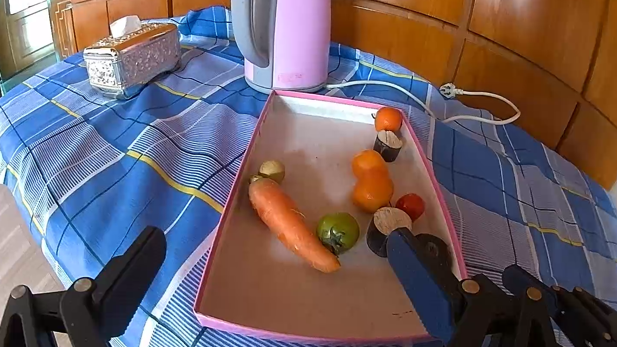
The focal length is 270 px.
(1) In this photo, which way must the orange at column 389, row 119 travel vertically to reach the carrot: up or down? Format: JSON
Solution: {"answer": "down"}
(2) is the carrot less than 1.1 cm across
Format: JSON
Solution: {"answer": false}
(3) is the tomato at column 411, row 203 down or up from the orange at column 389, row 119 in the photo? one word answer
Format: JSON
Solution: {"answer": "down"}
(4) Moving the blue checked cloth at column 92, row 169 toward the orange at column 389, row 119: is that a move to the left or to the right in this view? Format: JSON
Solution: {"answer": "right"}
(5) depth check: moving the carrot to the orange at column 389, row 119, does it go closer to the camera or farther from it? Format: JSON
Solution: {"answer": "farther"}
